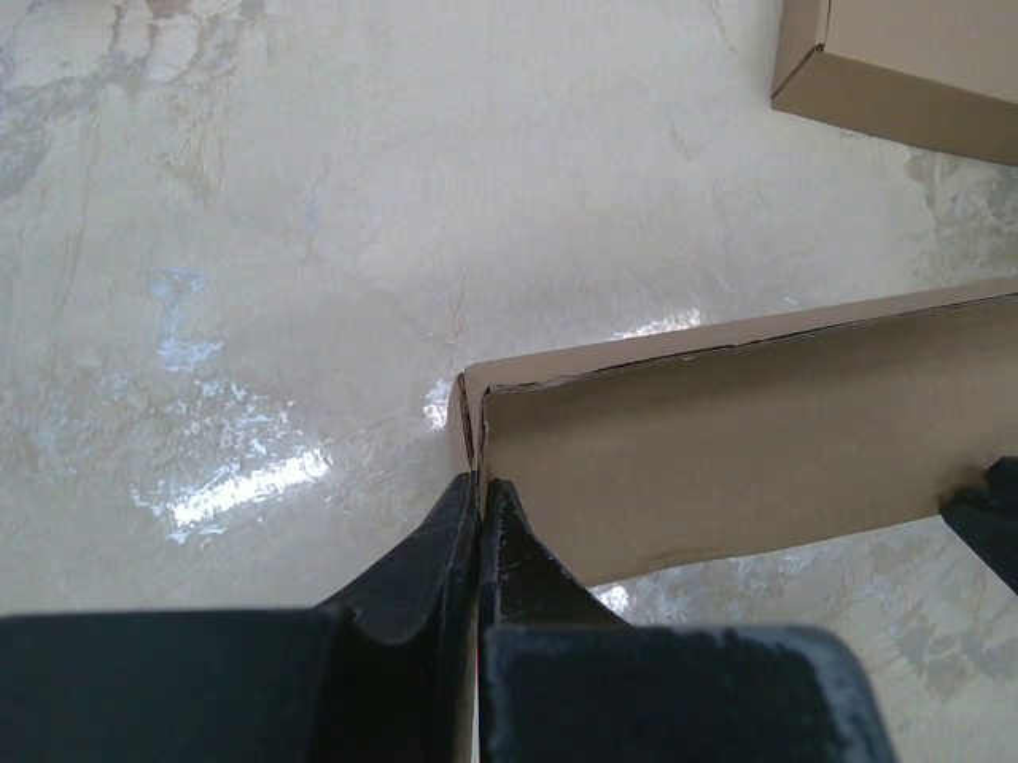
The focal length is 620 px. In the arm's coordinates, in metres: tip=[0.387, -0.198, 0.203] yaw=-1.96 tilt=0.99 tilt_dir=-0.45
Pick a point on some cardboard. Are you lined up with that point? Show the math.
Cardboard: at (916, 72)
Going straight down, the gripper lands at: (465, 481)
Error right in the image ≈ 0.247 m
Error up in the image ≈ 0.226 m
Image right, in the arm's axes = (cos(yaw), sin(yaw)) = (cos(-1.96), sin(-1.96)) = (-0.379, -0.925)
Image up, in the arm's axes = (-sin(yaw), cos(yaw)) = (0.925, -0.379)
Move = error right * image right + error up * image up = 0.247 * (-0.379, -0.925) + 0.226 * (0.925, -0.379) = (0.115, -0.314) m
New position = tip + move = (0.387, -0.198) + (0.115, -0.314) = (0.502, -0.512) m
Length of the move = sqrt(0.115^2 + (-0.314)^2) = 0.334 m
Lined up (within 0.02 m)? 0.334 >= 0.02, so no
